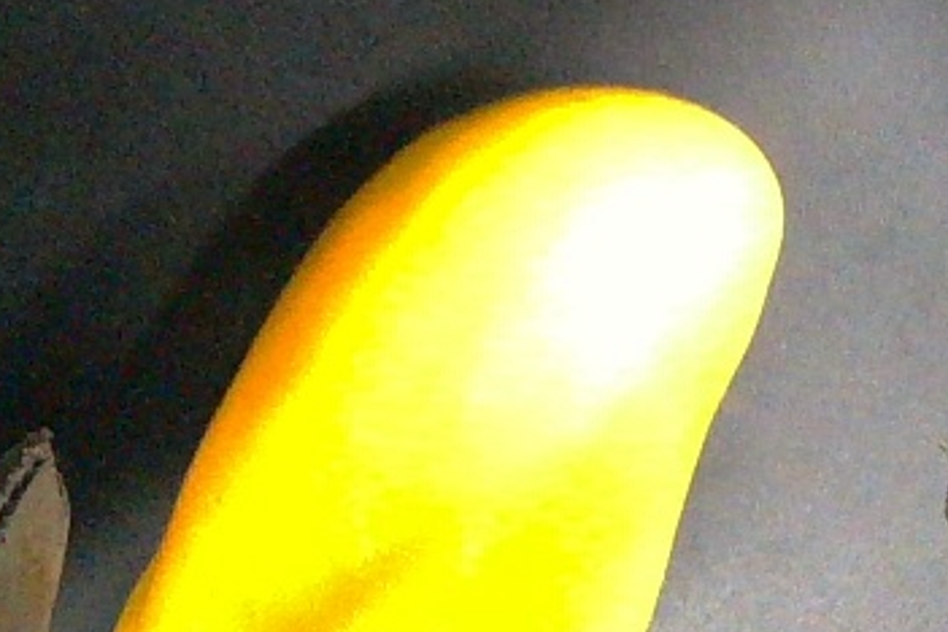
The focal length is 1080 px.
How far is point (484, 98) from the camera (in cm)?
17.7
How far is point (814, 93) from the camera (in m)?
0.182
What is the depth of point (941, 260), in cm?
18.0
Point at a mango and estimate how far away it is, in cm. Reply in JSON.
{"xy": [387, 614], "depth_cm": 11.7}
